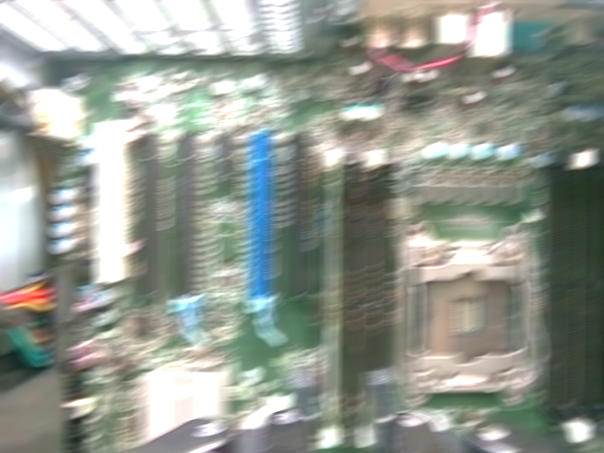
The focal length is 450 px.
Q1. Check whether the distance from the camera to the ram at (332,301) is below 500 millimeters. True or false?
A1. true

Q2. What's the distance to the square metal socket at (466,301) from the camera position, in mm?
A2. 250 millimeters

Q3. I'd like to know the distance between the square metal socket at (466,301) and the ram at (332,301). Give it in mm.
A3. 79 millimeters

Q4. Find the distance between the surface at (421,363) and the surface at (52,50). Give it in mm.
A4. 264 millimeters

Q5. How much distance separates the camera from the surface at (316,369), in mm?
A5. 256 millimeters

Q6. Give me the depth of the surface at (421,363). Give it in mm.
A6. 248 millimeters

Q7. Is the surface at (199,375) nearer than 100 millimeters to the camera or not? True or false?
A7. false

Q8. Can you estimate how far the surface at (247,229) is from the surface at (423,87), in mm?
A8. 128 millimeters

